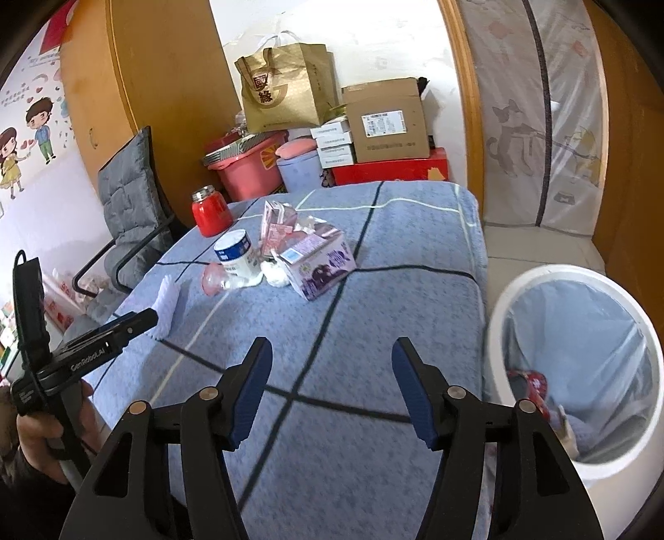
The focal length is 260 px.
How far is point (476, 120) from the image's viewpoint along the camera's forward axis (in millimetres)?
649

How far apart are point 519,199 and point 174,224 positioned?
1.471 metres

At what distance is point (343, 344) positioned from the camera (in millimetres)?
223

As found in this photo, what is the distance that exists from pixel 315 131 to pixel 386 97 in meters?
0.263

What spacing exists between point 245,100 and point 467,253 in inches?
34.12

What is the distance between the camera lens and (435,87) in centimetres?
63.6

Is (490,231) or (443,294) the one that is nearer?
(443,294)

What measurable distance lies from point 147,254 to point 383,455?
694 mm

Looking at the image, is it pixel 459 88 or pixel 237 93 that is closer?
pixel 459 88

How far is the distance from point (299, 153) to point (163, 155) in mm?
499

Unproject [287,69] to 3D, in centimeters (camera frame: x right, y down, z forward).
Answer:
(-12.8, -64.7, 58.2)

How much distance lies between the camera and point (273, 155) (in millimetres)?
908

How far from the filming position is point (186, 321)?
304mm

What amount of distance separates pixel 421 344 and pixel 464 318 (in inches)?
2.01

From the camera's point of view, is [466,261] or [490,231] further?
[490,231]

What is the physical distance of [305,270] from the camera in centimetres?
25.7

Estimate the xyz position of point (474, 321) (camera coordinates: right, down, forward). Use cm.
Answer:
(13.3, 3.8, 20.5)

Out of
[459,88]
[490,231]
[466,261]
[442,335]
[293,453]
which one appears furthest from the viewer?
[490,231]

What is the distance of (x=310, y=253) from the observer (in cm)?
25.5

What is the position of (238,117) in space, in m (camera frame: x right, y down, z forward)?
(-0.406, -0.727, 0.929)

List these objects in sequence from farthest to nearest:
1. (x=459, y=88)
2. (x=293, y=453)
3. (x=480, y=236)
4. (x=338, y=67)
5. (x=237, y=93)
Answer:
(x=237, y=93) > (x=338, y=67) > (x=459, y=88) > (x=480, y=236) > (x=293, y=453)

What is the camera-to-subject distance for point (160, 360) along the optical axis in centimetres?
25.7

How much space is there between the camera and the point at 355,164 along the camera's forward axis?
786 millimetres
